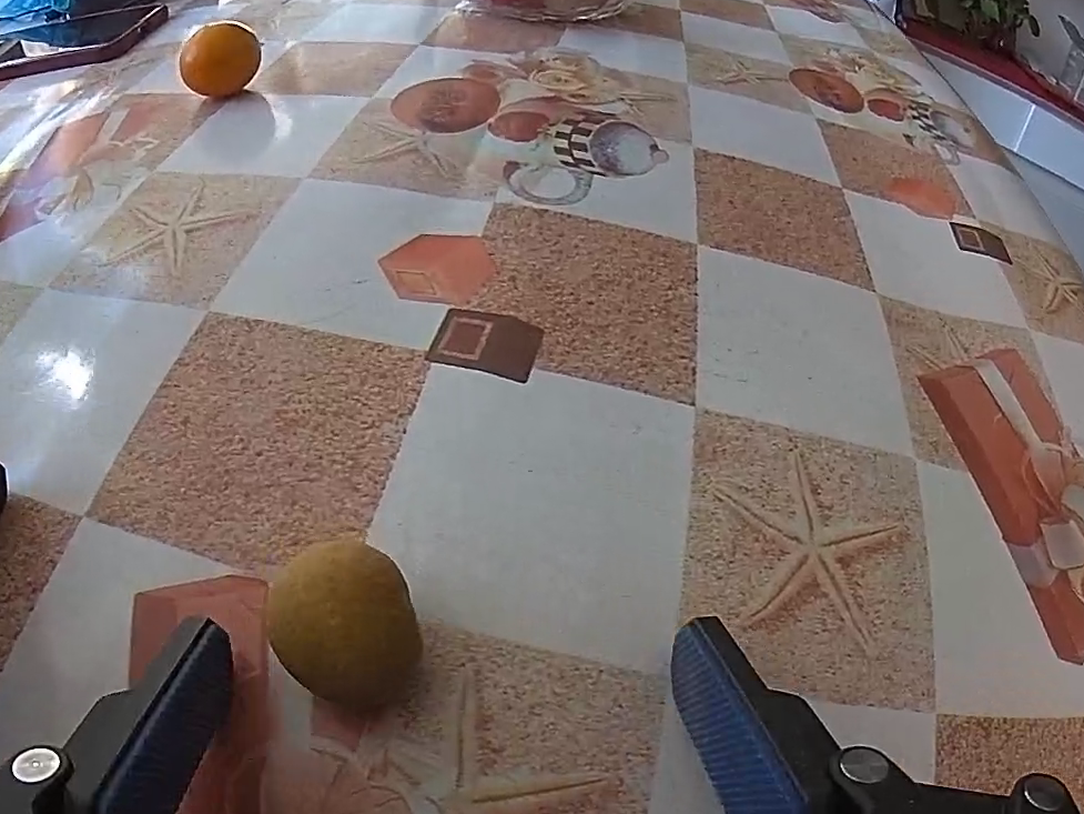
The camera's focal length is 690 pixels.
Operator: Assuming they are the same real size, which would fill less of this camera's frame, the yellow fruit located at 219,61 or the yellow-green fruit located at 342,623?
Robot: The yellow fruit.
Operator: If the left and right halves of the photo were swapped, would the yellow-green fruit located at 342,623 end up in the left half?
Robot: No.
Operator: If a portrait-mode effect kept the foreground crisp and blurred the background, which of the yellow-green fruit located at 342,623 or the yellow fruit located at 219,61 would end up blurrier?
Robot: The yellow fruit.
